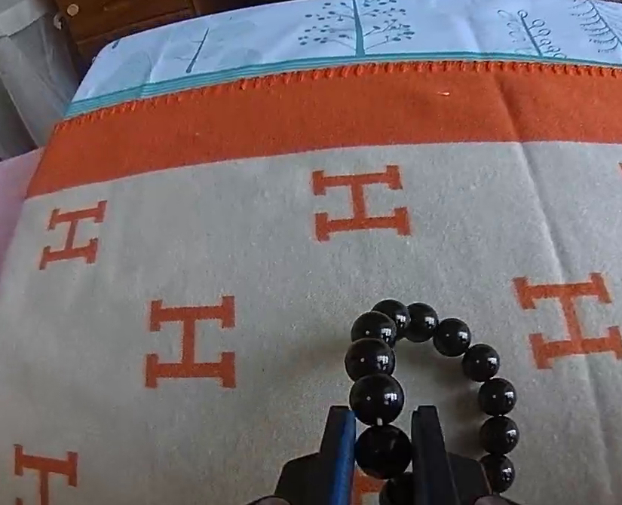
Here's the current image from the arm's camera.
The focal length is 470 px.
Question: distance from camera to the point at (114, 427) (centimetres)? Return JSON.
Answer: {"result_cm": 19.1}

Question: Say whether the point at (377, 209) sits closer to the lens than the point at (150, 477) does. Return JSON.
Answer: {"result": false}

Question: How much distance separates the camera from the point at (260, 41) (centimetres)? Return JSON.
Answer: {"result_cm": 33.1}

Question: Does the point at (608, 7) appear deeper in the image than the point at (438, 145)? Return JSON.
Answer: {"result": true}

